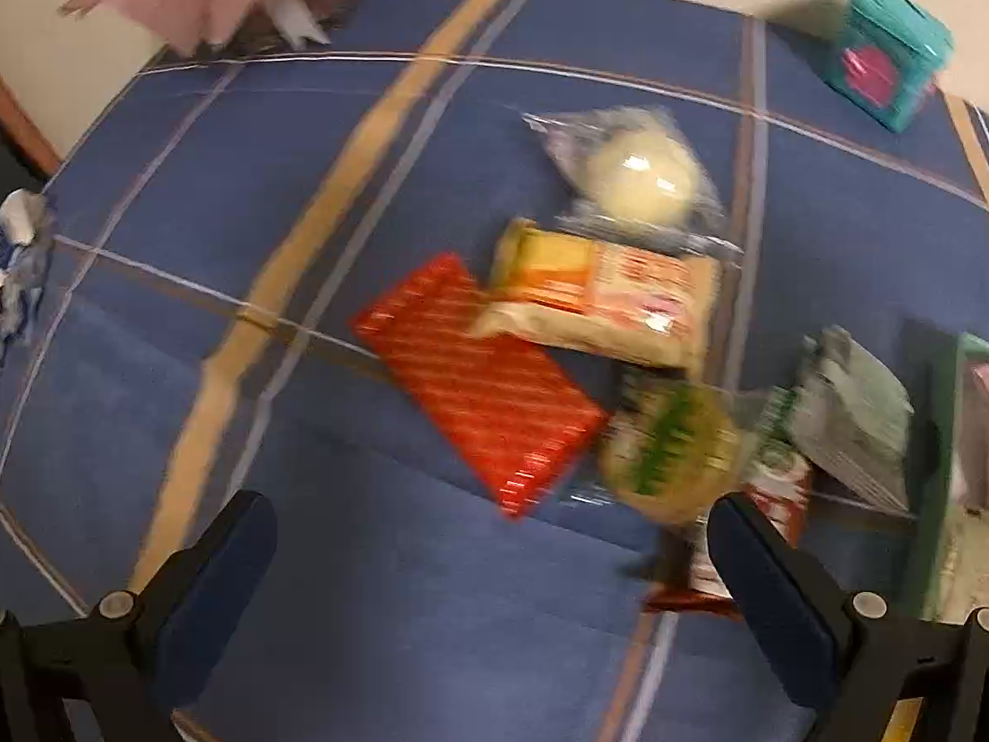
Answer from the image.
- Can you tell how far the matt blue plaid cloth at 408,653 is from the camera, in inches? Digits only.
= 7.0
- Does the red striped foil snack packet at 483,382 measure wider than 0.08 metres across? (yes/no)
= no
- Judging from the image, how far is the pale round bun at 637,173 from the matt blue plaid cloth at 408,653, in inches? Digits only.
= 8.9
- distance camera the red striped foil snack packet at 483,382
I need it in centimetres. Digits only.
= 21.4
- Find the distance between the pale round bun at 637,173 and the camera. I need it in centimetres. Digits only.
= 21.4
